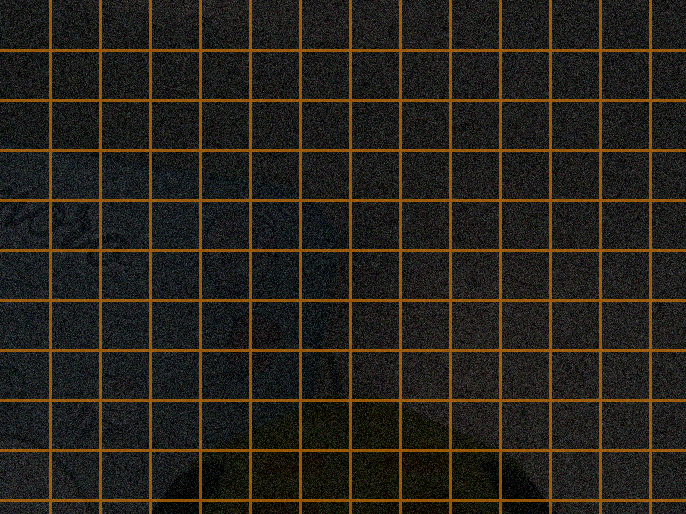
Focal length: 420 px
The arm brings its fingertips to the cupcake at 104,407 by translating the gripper 55 millimetres to the left, 2 millimetres up and 0 millimetres back.
